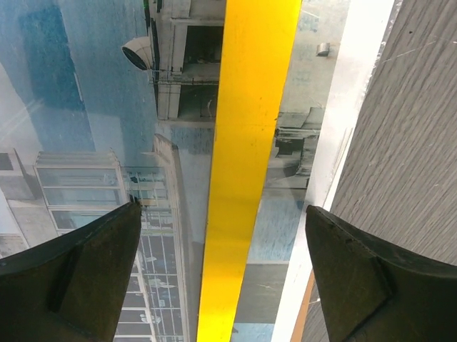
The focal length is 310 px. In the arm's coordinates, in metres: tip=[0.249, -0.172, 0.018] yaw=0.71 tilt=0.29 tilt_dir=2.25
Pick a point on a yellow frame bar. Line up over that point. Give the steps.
Yellow frame bar: pixel (260, 25)
Spot straight below the gripper: (222, 209)
Offset right in the picture ≈ 0.011 m
Offset up in the picture ≈ 0.084 m
Picture right, in the arm's axes = (cos(yaw), sin(yaw)) = (cos(0.71), sin(0.71)) = (0.758, 0.652)
Picture up, in the arm's axes = (-sin(yaw), cos(yaw)) = (-0.652, 0.758)
Move = offset right × picture right + offset up × picture up = 0.011 × (0.758, 0.652) + 0.084 × (-0.652, 0.758) = (-0.046, 0.071) m
Target = tip + move = (0.249, -0.172) + (-0.046, 0.071) = (0.203, -0.101) m
Distance to move = √((-0.046)² + 0.071²) = 0.085 m
Lined up before moving (within 0.02 m)? 0.085 ≥ 0.02, so no
